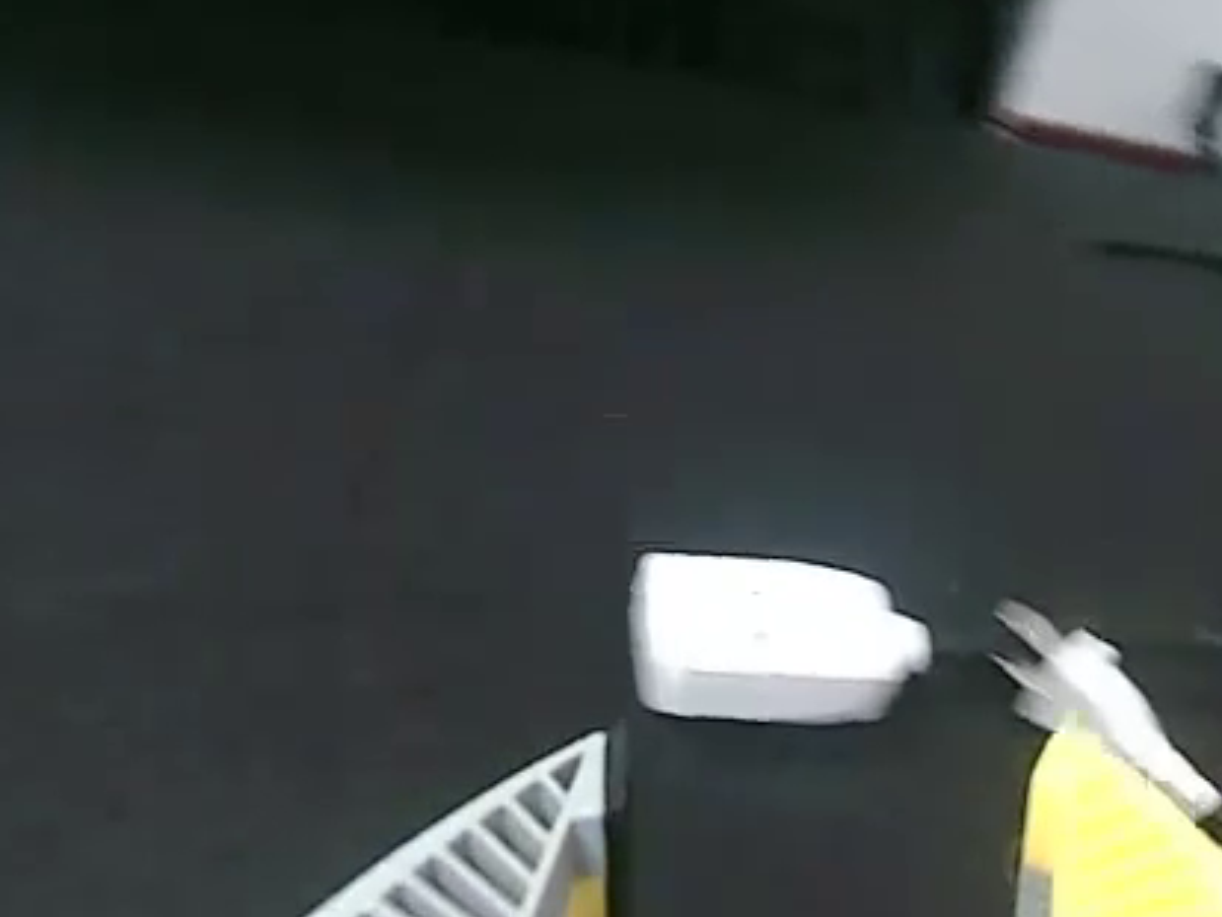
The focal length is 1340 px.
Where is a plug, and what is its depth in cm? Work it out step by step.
Location: (753, 640)
Edges: (632, 632), (930, 649)
Apparent size = sqrt((930 - 632)^2 + (649 - 632)^2) = 298 px
Physical size ≈ 6.3 cm
Distance = focal length * physical size / apparent size = 1340 * 6.3 / 298 = 28.3 cm
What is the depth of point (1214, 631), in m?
0.319
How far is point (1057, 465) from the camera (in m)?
0.347
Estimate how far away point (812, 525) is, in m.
0.318
